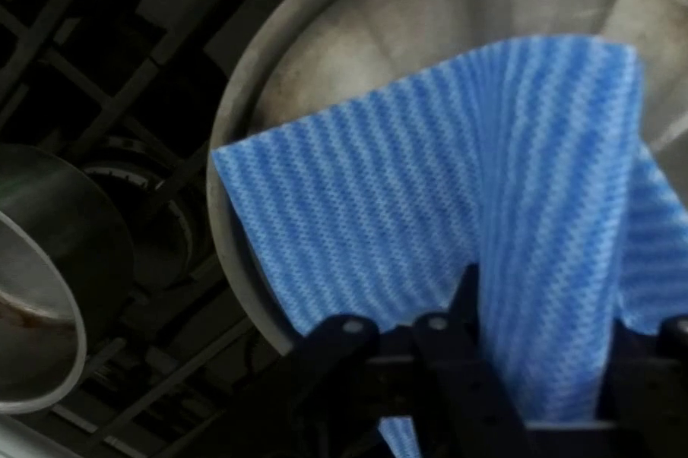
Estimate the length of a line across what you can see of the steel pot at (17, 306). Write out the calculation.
Real span ≈ 15.4 cm
Opposite edges: (17, 146), (17, 412)
Span in pixels = 412 − 146 = 266 px
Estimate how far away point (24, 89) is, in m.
0.326
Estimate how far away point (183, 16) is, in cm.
29.0
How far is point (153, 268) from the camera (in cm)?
40.3
